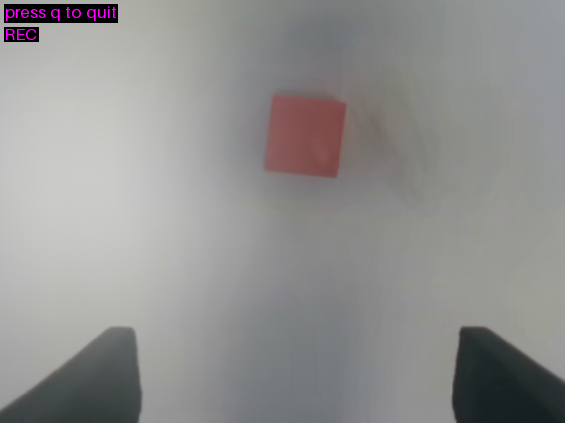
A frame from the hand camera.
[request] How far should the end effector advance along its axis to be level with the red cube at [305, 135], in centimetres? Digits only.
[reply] 19.9
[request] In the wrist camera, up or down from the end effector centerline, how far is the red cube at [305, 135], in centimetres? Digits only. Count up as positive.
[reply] +0.3
